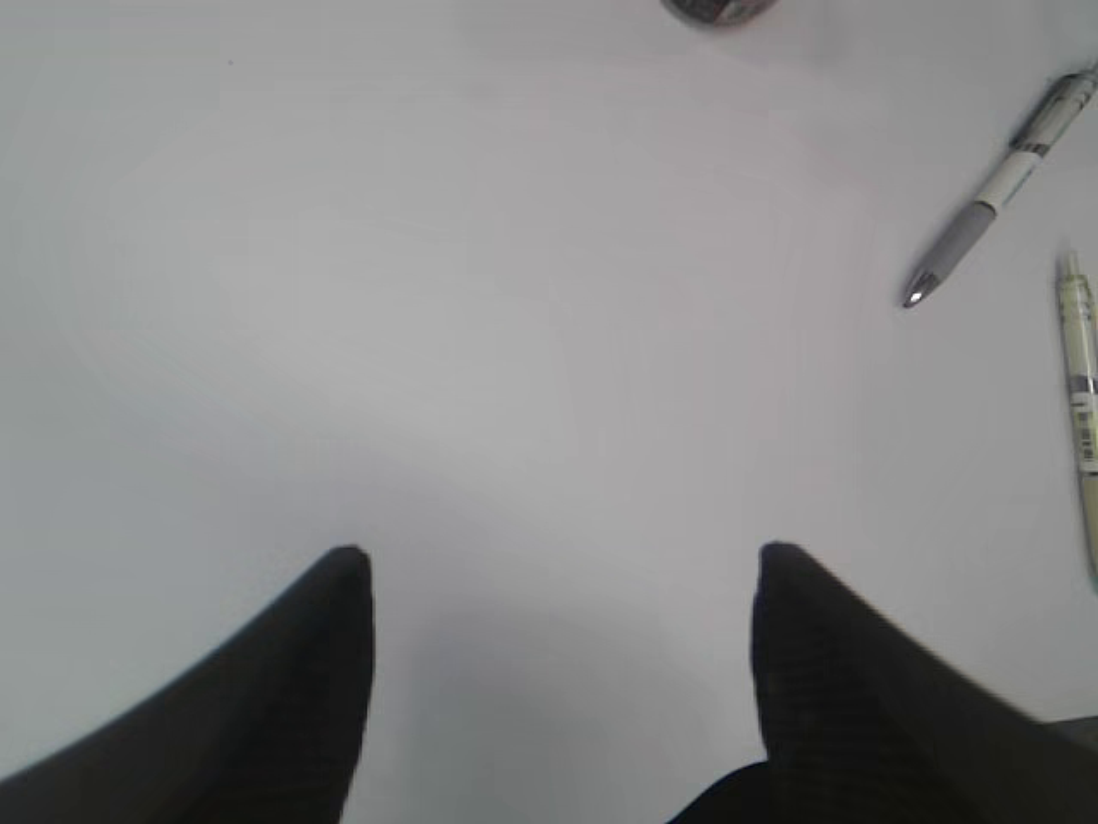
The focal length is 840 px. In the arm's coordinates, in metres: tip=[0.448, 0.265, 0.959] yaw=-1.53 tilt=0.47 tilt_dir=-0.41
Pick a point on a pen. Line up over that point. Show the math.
Pen: at (1069, 95)
Where the gripper would land: (446, 498)
Error right in the image ≈ 0.256 m
Error up in the image ≈ 0.165 m
Image right, in the arm's axes = (cos(yaw), sin(yaw)) = (cos(-1.53), sin(-1.53)) = (0.041, -0.999)
Image up, in the arm's axes = (-sin(yaw), cos(yaw)) = (0.999, 0.041)
Move = error right · image right + error up · image up = 0.256 · (0.041, -0.999) + 0.165 · (0.999, 0.041) = (0.175, -0.249) m
New position = tip + move = (0.448, 0.265) + (0.175, -0.249) = (0.623, 0.016) m
Length of the move = √(0.175² + (-0.249)²) = 0.304 m
Lined up before moving (within 0.02 m)? 0.304 ≥ 0.02, so no
